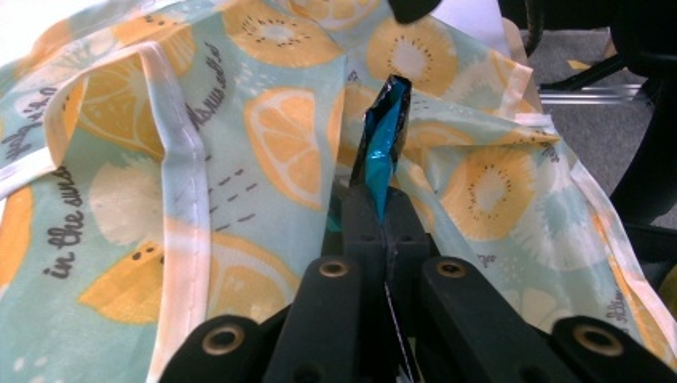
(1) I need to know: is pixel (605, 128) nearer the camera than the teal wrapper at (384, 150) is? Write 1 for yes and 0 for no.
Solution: 0
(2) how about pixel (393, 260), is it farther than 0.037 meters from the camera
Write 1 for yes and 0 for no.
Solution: 1
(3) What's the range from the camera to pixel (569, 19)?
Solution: 121.0 centimeters
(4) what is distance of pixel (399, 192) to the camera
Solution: 11.1 centimeters
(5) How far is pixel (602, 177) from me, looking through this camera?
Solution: 103.4 centimeters
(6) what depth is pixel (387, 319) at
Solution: 8.1 centimeters
